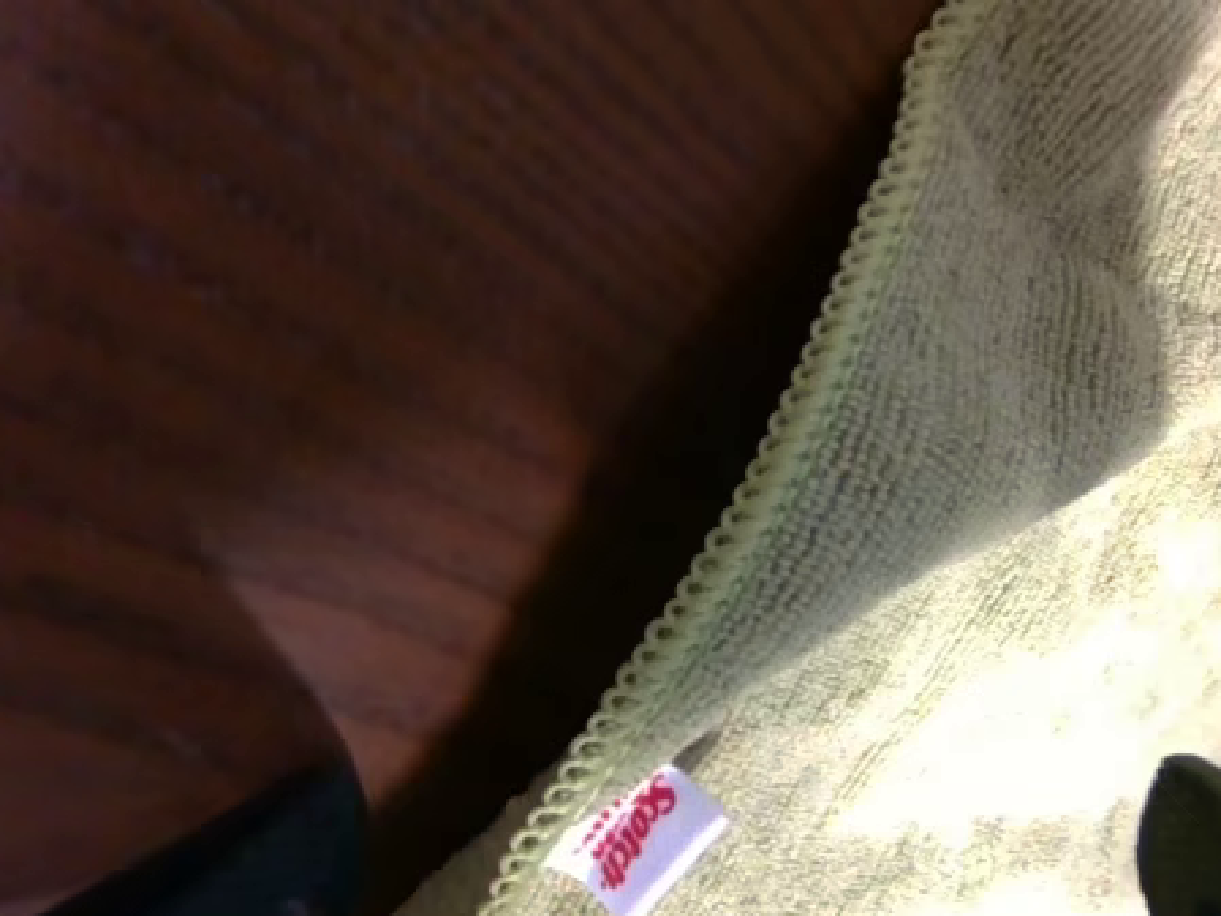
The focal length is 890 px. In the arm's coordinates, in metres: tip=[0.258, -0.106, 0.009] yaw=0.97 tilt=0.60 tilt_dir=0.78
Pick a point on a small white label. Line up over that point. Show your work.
Small white label: pixel (629, 852)
Spot straight below the gripper: (614, 667)
Error right in the image ≈ -0.006 m
Error up in the image ≈ -0.020 m
Image right, in the arm's axes = (cos(yaw), sin(yaw)) = (cos(0.97), sin(0.97)) = (0.565, 0.825)
Image up, in the arm's axes = (-sin(yaw), cos(yaw)) = (-0.825, 0.565)
Move = error right × image right + error up × image up = -0.006 × (0.565, 0.825) + (-0.020) × (-0.825, 0.565) = (0.013, -0.016) m
Target = tip + move = (0.258, -0.106) + (0.013, -0.016) = (0.271, -0.122) m
Length of the move = √(0.013² + (-0.016)²) = 0.021 m
Lined up before moving (within 0.02 m)? 0.021 ≥ 0.02, so no
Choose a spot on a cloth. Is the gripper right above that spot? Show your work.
Cloth: pixel (1187, 403)
Spot straight below the gripper: (614, 667)
Error right in the image ≈ 0.110 m
Error up in the image ≈ 0.009 m
Image right, in the arm's axes = (cos(yaw), sin(yaw)) = (cos(0.97), sin(0.97)) = (0.565, 0.825)
Image up, in the arm's axes = (-sin(yaw), cos(yaw)) = (-0.825, 0.565)
Move = error right × image right + error up × image up = 0.110 × (0.565, 0.825) + 0.009 × (-0.825, 0.565) = (0.055, 0.096) m
Target = tip + move = (0.258, -0.106) + (0.055, 0.096) = (0.313, -0.010) m
Length of the move = √(0.055² + 0.096²) = 0.111 m
Lined up (within 0.02 m)? 0.111 ≥ 0.02, so no
